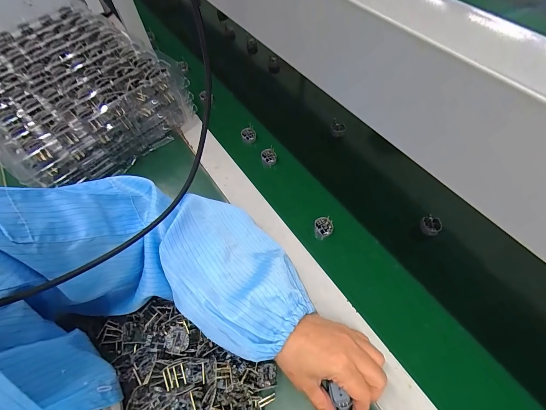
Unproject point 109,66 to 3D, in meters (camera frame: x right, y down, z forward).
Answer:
(-0.281, -0.238, 0.476)

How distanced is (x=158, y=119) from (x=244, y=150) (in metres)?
0.157

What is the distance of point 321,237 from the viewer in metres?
0.417

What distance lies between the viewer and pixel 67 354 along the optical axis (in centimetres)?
23.9

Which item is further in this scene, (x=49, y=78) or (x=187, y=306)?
(x=49, y=78)

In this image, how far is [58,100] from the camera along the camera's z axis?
0.438 metres

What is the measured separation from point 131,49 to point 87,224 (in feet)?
1.263

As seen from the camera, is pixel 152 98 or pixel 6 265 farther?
pixel 152 98

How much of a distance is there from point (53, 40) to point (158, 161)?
1.039 ft

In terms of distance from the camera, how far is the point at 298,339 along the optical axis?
278 millimetres

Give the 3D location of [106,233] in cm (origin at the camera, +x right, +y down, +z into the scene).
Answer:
(-16.9, 2.9, 28.0)

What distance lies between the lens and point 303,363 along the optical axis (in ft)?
0.894

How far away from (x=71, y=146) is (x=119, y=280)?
9.53 inches

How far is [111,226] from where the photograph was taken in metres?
0.290

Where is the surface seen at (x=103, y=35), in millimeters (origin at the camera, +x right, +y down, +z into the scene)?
(-323, -323, 527)

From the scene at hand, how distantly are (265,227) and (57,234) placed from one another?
0.256 metres

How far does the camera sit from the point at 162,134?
0.502 m

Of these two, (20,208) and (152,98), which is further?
(152,98)

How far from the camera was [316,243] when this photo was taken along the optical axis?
16.51 inches

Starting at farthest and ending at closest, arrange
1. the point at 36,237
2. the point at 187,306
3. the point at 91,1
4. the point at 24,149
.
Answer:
1. the point at 91,1
2. the point at 24,149
3. the point at 187,306
4. the point at 36,237

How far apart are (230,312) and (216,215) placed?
0.138 m

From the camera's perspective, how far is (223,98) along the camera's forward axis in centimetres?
61.6

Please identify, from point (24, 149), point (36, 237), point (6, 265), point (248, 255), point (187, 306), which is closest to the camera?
point (6, 265)
